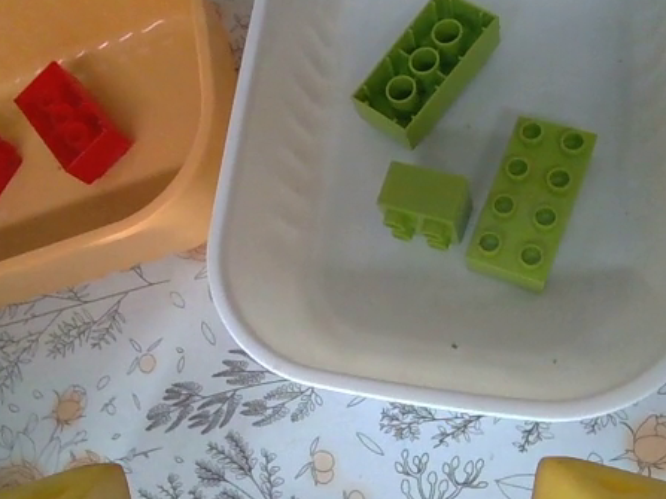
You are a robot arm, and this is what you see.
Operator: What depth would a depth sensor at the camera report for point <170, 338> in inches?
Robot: 11.0 in
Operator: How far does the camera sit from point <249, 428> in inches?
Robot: 10.1 in
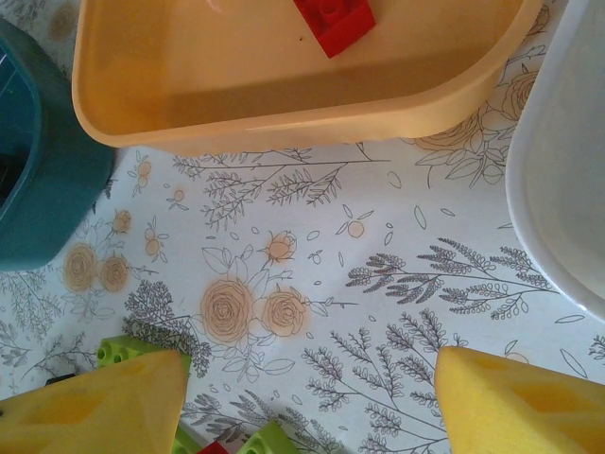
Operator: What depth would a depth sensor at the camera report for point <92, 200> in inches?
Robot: 11.3 in
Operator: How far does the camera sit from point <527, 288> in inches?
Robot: 6.6 in
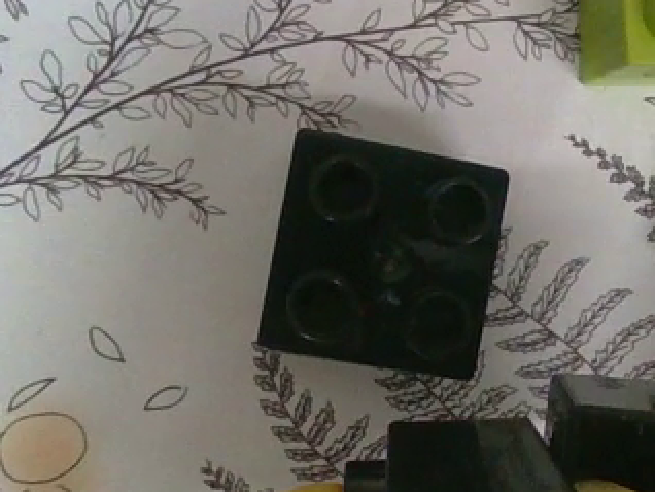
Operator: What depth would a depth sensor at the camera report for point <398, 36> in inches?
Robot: 5.2 in
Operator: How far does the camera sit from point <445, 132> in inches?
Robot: 5.3 in
